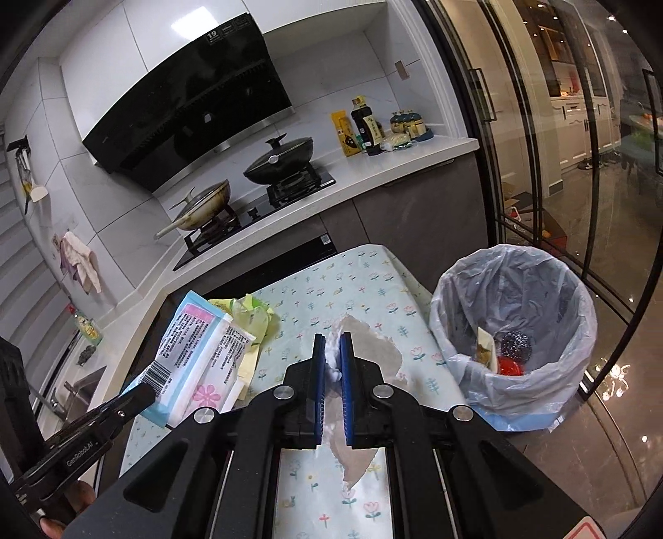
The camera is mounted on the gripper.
1. What distance separates the surface at x=310, y=111 from the camera, in centimeters? Reply in plain English.
I'd estimate 110.6 cm.
2. the surface at x=370, y=403 vs the surface at x=162, y=210, which is further away
Reply in plain English.
Farther: the surface at x=162, y=210
3. which is deeper the surface at x=152, y=261 or the surface at x=304, y=287
Reply in plain English.
The surface at x=152, y=261 is further away.
4. From this vantage point, how far off is the surface at x=306, y=166, in centimeters? Reply in plain English.
Close to 99.7 cm.
5. What's the distance to the surface at x=411, y=212 from the camera position, in centimeters? Reply in plain English.
It's roughly 86.4 cm from the lens.
